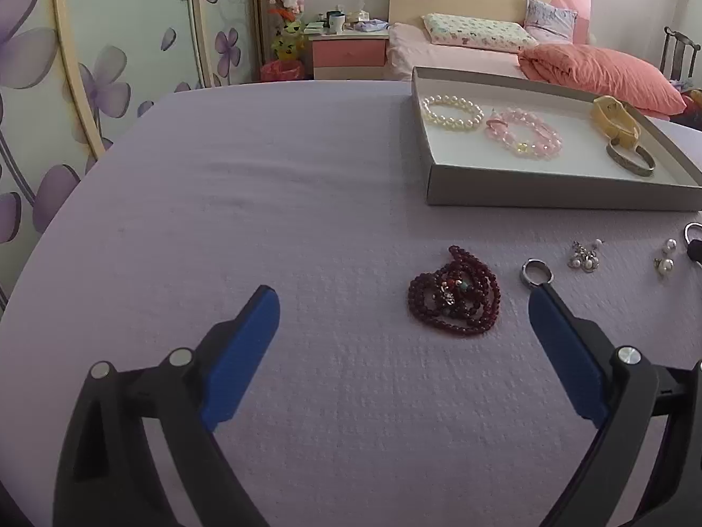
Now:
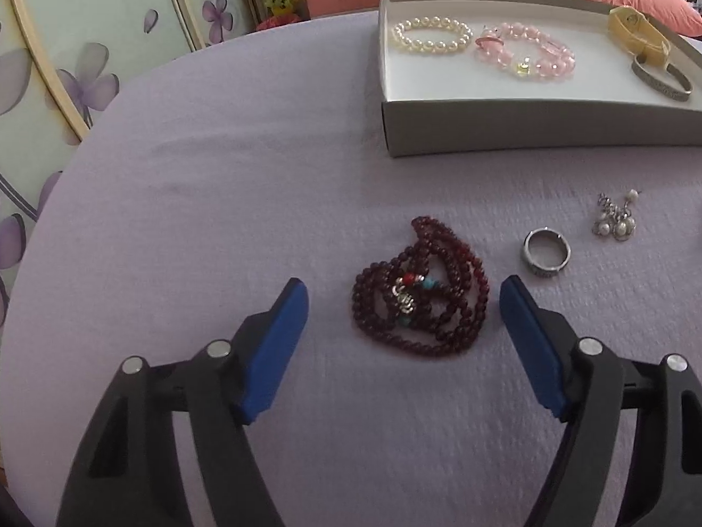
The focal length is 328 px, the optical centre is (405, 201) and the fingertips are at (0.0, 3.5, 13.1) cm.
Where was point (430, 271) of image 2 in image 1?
[461, 281]
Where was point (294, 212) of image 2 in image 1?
[356, 235]
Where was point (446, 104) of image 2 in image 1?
[474, 171]
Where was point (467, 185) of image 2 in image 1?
[482, 228]
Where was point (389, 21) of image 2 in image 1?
[420, 96]
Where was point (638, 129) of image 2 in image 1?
[605, 197]
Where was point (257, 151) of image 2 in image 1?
[316, 185]
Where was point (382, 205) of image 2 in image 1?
[423, 237]
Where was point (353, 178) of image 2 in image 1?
[400, 216]
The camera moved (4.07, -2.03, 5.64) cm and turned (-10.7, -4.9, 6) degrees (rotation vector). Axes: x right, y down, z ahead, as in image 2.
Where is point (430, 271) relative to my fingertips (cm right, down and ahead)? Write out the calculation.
In image 1: (461, 281)
Lens distortion: small
With the camera's turn undone = (461, 281) rotated by (10.7, 4.9, -6) degrees = (493, 212)
Shift in x = 493 - 430 = 63 px
Pixels from centre = 493 - 405 = 88 px
Depth = (focal length · move right - pixels from centre · move ahead) / shift = (328 · 4.07 - 88 · 5.64) / 63 = (1334.96 - 496.32) / 63 = 838.64 / 63 = 13.3 cm
Right of the camera = (x - centre x) · depth / focal length = (430 - 405) · 13.3 / 328 = 1.0 cm
Down from the camera = (y - centre y) · depth / focal length = (271 - 201) · 13.3 / 328 = 2.8 cm
From the fingertips = (right, down, depth) - fingertips = (1.0, 2.8, 13.3) - (0.0, 3.5, 13.1) = (1.0, -0.7, 0.2) cm
Would closing now pinch that exact spot? yes
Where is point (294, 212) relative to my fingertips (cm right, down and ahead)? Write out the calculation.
In image 1: (356, 235)
Lens distortion: small
With the camera's turn undone = (356, 235) rotated by (10.7, 4.9, -6) degrees = (385, 177)
Shift in x = 385 - 294 = 91 px
Pixels from centre = 385 - 405 = -20 px
Depth = (focal length · move right - pixels from centre · move ahead) / shift = (328 · 4.07 - (-20) · 5.64) / 91 = (1334.96 - (-112.8)) / 91 = 1447.76 / 91 = 15.9 cm
Right of the camera ≈ -5.6 cm
Down from the camera ≈ 0.5 cm
From the fingertips = (right, down, depth) - fingertips = (-5.6, 0.5, 15.9) - (0.0, 3.5, 13.1) = (-5.6, -3.0, 2.8) cm
Would closing now pinch that exact spot? no
